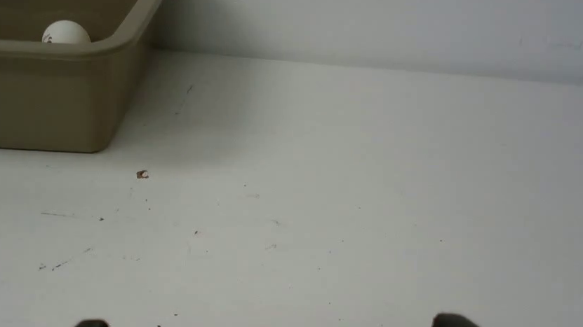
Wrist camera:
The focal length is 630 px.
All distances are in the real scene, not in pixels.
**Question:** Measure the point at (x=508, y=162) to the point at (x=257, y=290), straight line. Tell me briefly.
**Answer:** Close to 8.6 inches.

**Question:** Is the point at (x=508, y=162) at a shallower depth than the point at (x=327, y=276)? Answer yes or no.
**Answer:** no

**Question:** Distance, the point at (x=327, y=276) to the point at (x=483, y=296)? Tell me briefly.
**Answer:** Around 3.2 inches, point to point.

